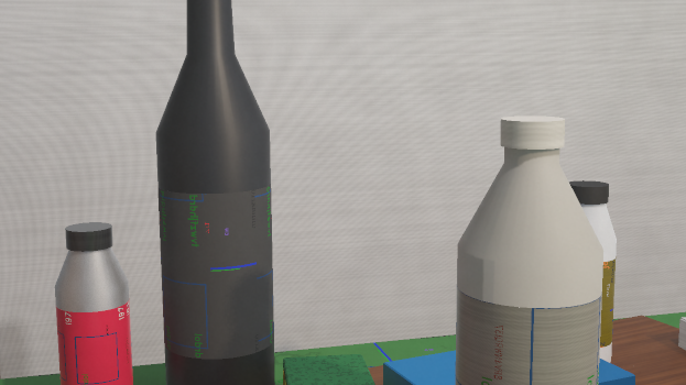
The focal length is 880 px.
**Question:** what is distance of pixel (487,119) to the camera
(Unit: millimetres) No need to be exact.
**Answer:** 1092 mm.

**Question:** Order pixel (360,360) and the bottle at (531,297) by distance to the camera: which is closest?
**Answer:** The bottle at (531,297).

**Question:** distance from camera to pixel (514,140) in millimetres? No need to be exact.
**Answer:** 417 mm.

